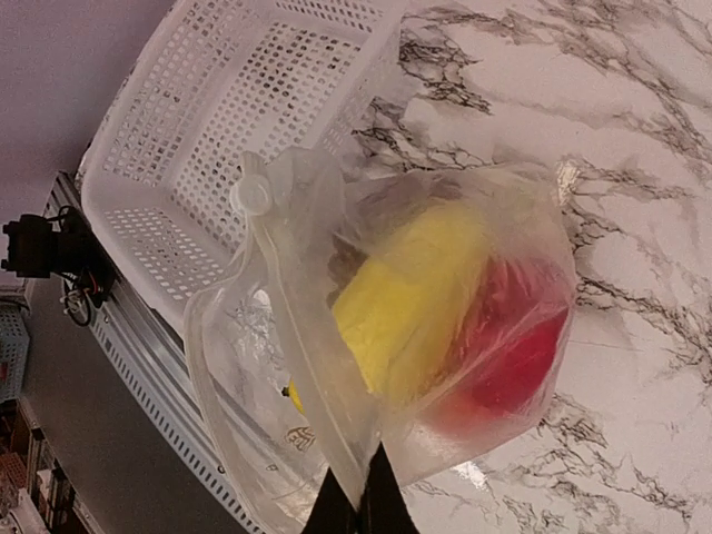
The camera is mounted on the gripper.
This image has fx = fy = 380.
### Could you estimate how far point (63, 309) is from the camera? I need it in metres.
Point (63, 309) sits about 0.546 m away.

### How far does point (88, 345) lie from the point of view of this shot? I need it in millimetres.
It's roughly 510 mm from the lens.

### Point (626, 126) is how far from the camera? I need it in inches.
Approximately 10.1 in.

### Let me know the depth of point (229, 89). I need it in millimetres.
Around 415 mm.

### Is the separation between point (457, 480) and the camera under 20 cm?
no

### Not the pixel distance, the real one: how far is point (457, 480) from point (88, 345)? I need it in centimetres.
Best guess: 55.8 cm.

